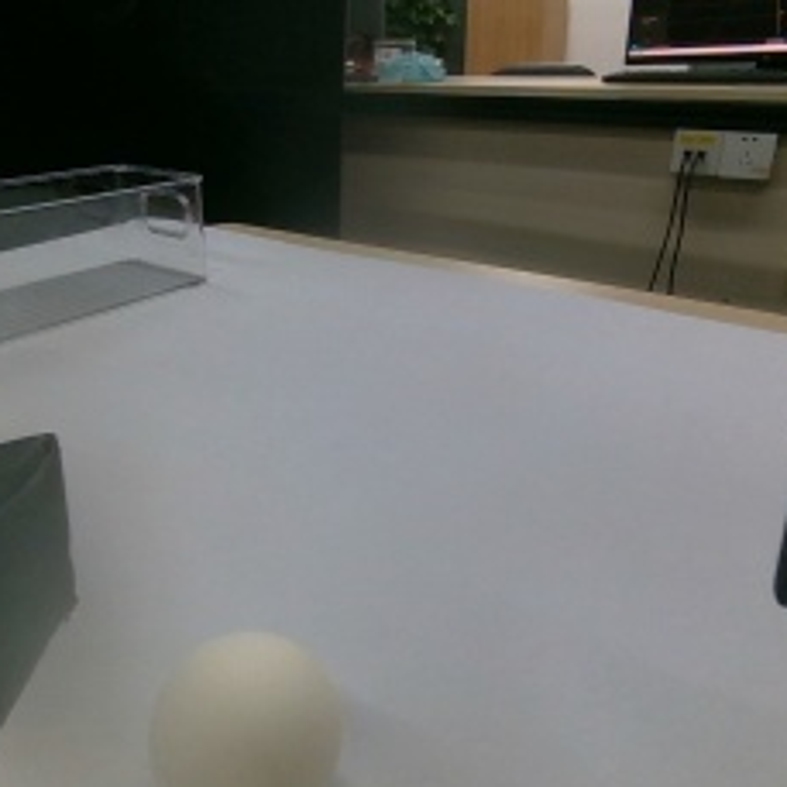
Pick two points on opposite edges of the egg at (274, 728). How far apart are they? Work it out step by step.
True size ≈ 3.8 cm
Edge pixels: (152, 728), (341, 728)
Size in the image = 341 − 152 = 189 px
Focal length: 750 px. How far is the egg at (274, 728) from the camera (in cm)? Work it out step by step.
Distance from the camera = focal length × true size ÷ size in the image = 750 × 3.8 ÷ 189 = 15.1 cm
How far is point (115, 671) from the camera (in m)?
0.201
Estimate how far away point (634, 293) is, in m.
0.551
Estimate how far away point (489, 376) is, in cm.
37.1
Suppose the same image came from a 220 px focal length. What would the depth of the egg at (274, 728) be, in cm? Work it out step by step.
Distance from the camera = focal length × true size ÷ size in the image = 220 × 3.8 ÷ 189 = 4.4 cm
